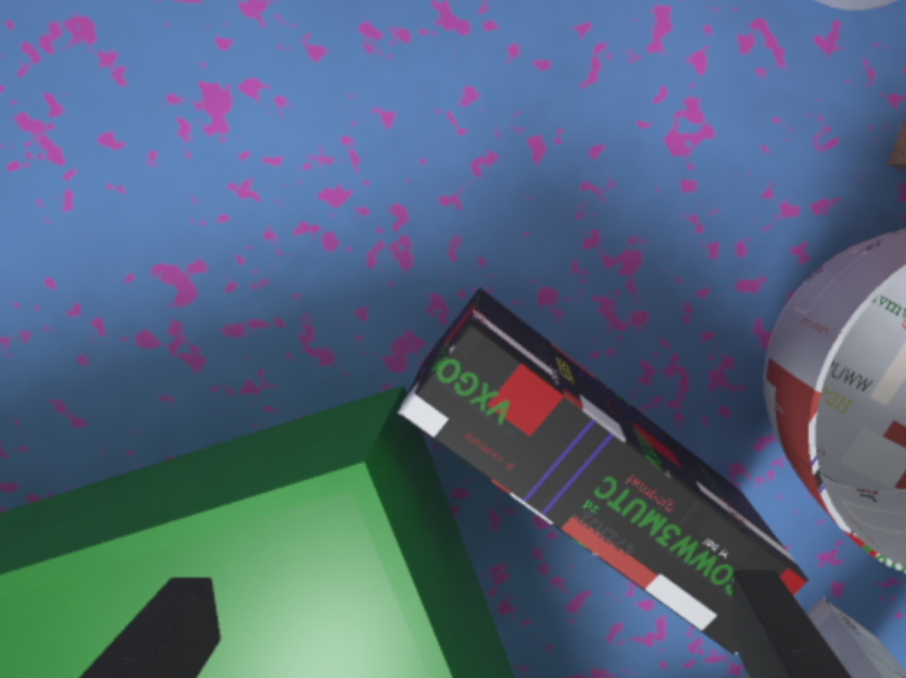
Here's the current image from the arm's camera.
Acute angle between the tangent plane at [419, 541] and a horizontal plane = 90 deg
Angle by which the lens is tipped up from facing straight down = 13 deg
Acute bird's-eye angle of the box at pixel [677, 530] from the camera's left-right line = 37 deg
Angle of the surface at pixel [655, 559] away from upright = 90 deg
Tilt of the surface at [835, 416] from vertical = 90 deg
